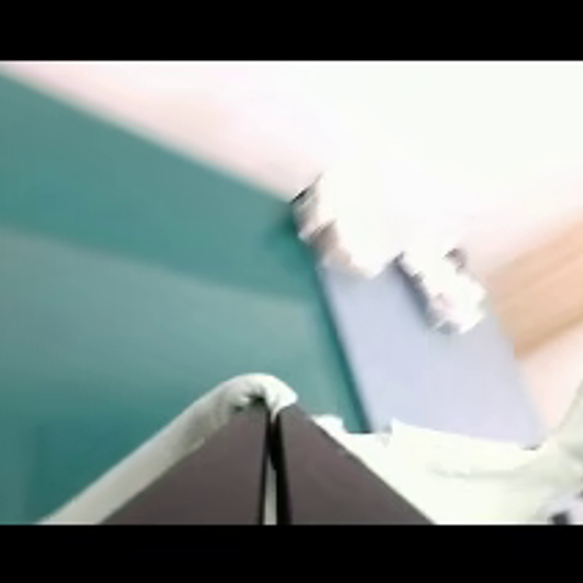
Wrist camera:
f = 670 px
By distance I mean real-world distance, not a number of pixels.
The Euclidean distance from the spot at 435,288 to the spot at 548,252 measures 0.62 m.
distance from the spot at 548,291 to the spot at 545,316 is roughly 0.08 m
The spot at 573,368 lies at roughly 2.13 m from the camera.
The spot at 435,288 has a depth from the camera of 1.79 m.
